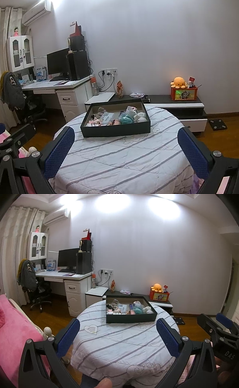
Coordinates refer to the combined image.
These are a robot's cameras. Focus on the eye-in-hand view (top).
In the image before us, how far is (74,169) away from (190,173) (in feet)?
1.155

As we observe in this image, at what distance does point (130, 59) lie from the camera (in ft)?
5.107

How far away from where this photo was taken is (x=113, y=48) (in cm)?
155.3

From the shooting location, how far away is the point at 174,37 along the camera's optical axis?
4.232 ft

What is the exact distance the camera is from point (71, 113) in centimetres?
146.1

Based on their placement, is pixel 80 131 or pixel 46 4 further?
pixel 46 4

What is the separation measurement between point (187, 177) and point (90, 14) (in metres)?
1.950

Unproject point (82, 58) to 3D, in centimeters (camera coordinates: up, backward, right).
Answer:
(49.7, -151.7, -50.0)

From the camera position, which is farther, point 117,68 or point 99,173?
point 117,68

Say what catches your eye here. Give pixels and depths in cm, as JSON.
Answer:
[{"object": "table", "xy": [119, 166], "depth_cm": 32.1}]

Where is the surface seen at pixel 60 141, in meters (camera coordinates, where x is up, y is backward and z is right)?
(-0.036, -0.088, -0.049)

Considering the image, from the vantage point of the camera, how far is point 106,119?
1.735 ft

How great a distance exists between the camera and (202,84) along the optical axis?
4.568 ft

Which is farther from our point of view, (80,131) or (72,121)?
(72,121)

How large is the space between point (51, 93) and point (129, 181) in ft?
4.889

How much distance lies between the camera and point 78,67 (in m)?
1.480

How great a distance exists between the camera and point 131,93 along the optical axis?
1.712m

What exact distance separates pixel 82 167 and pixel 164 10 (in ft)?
5.599
